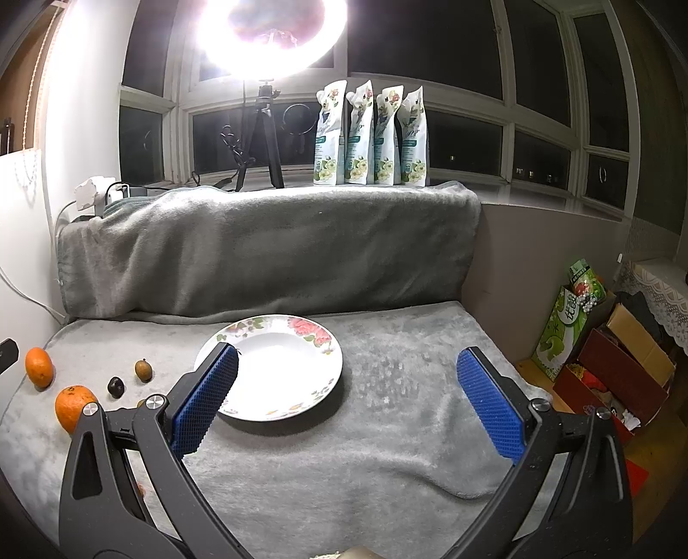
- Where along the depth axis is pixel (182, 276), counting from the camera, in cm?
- Around 37.2 cm.
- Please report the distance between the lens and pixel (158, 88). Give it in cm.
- Maybe 69.1 cm.
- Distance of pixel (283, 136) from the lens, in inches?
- Looks like 40.0 in.
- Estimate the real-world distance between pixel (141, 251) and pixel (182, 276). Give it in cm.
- About 8.5 cm, straight-line.
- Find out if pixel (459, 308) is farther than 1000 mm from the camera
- no
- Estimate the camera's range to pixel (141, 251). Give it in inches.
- 12.9 in or so.
